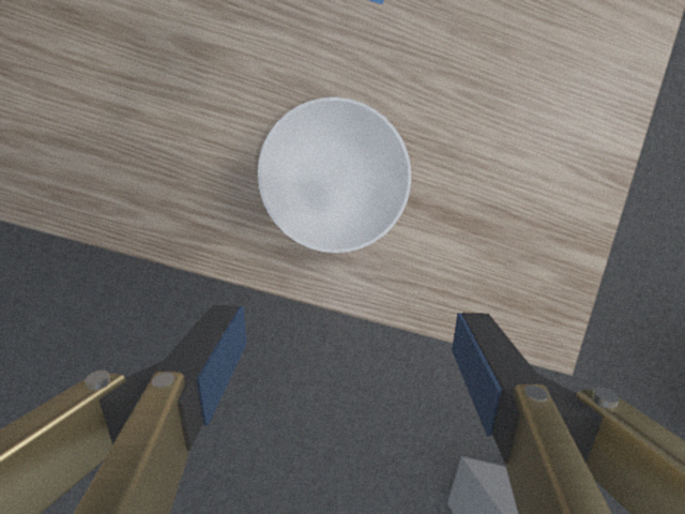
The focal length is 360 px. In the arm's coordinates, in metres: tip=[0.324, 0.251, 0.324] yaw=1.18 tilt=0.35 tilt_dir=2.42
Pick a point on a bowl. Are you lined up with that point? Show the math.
Bowl: at (334, 175)
Spot straight below the gripper: (320, 265)
Error right in the picture ≈ 0.014 m
Error up in the picture ≈ 0.102 m
Picture right, in the arm's axes = (cos(yaw), sin(yaw)) = (cos(1.18), sin(1.18)) = (0.381, 0.925)
Picture up, in the arm's axes = (-sin(yaw), cos(yaw)) = (-0.925, 0.381)
Move = error right · picture right + error up · picture up = 0.014 · (0.381, 0.925) + 0.102 · (-0.925, 0.381) = (-0.089, 0.052) m
Goal = tip + move = (0.324, 0.251) + (-0.089, 0.052) = (0.235, 0.303) m
Length of the move = √((-0.089)² + 0.052²) = 0.103 m
Lined up (within 0.02 m)? 0.103 ≥ 0.02, so no
